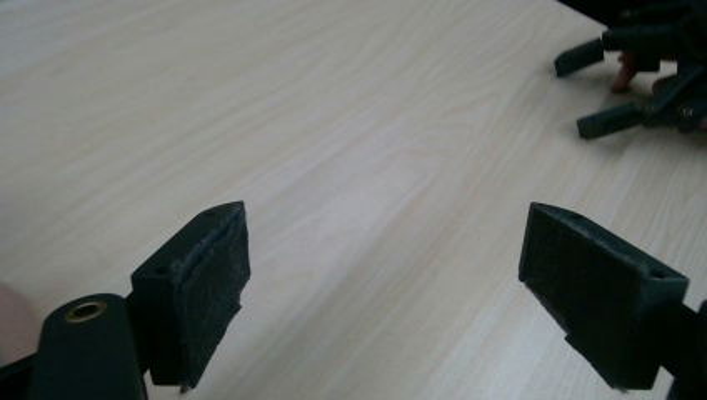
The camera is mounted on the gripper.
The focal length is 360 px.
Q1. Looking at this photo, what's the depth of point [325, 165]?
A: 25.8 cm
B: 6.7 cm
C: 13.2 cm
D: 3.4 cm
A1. A

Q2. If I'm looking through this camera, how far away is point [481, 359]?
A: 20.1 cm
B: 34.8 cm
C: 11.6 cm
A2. A

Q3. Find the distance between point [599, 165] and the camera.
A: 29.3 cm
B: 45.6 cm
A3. A

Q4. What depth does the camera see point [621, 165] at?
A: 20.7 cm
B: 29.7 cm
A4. B

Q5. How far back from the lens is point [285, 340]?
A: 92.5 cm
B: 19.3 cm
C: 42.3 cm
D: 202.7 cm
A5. B

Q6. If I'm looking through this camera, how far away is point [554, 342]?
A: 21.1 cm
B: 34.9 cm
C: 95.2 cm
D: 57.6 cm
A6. A

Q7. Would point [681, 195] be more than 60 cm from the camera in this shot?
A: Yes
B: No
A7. B

